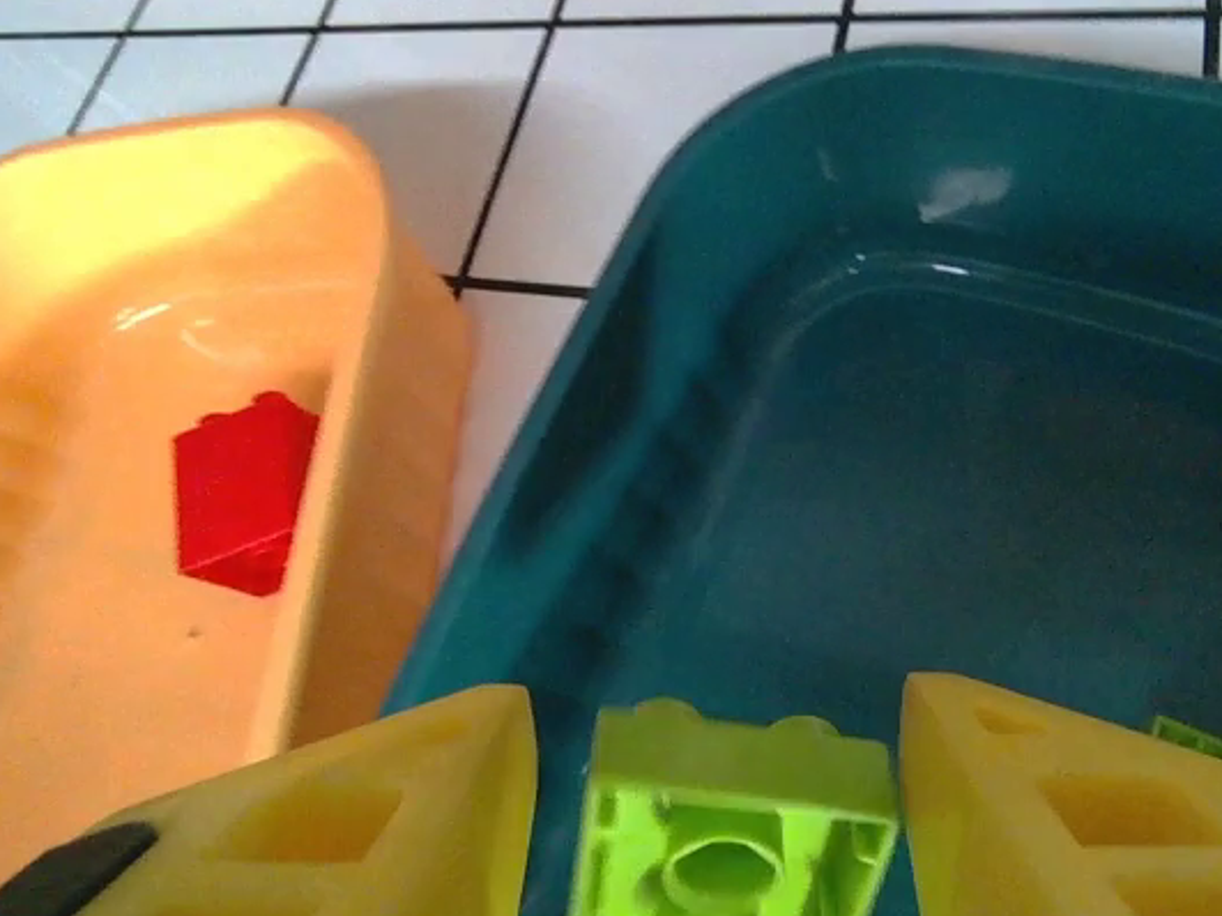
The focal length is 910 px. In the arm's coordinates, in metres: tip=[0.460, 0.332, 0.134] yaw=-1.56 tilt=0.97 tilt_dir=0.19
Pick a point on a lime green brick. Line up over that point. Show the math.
Lime green brick: at (726, 827)
Spot straight below the gripper: (717, 732)
Offset right in the picture ≈ 0.001 m
Offset up in the picture ≈ -0.009 m
Picture right, in the arm's axes = (cos(yaw), sin(yaw)) = (cos(-1.56), sin(-1.56)) = (0.011, -1.000)
Picture up, in the arm's axes = (-sin(yaw), cos(yaw)) = (1.000, 0.011)
Move = offset right * picture right + offset up * picture up = 0.001 * (0.011, -1.000) + (-0.009) * (1.000, 0.011) = (-0.009, -0.001) m
New position = tip + move = (0.460, 0.332) + (-0.009, -0.001) = (0.451, 0.331) m
Distance to move = sqrt((-0.009)^2 + (-0.001)^2) = 0.009 m
Lined up before moving (within 0.02 m)? 0.009 < 0.02, so yes
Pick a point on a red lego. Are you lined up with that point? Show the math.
Red lego: at (245, 459)
Spot straight below the gripper: (717, 732)
Offset right in the picture ≈ -0.136 m
Offset up in the picture ≈ 0.078 m
Picture right, in the arm's axes = (cos(yaw), sin(yaw)) = (cos(-1.56), sin(-1.56)) = (0.011, -1.000)
Picture up, in the arm's axes = (-sin(yaw), cos(yaw)) = (1.000, 0.011)
Move = offset right * picture right + offset up * picture up = -0.136 * (0.011, -1.000) + 0.078 * (1.000, 0.011) = (0.077, 0.137) m
New position = tip + move = (0.460, 0.332) + (0.077, 0.137) = (0.537, 0.469) m
Distance to move = sqrt(0.077^2 + 0.137^2) = 0.157 m
Lined up (within 0.02 m)? 0.157 >= 0.02, so no
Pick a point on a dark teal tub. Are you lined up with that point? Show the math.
Dark teal tub: at (993, 367)
Spot straight below the gripper: (717, 732)
Offset right in the picture ≈ 0.043 m
Offset up in the picture ≈ 0.093 m
Picture right, in the arm's axes = (cos(yaw), sin(yaw)) = (cos(-1.56), sin(-1.56)) = (0.011, -1.000)
Picture up, in the arm's axes = (-sin(yaw), cos(yaw)) = (1.000, 0.011)
Move = offset right * picture right + offset up * picture up = 0.043 * (0.011, -1.000) + 0.093 * (1.000, 0.011) = (0.093, -0.042) m
New position = tip + move = (0.460, 0.332) + (0.093, -0.042) = (0.553, 0.290) m
Distance to move = sqrt(0.093^2 + (-0.042)^2) = 0.102 m
Lined up (within 0.02 m)? 0.102 >= 0.02, so no
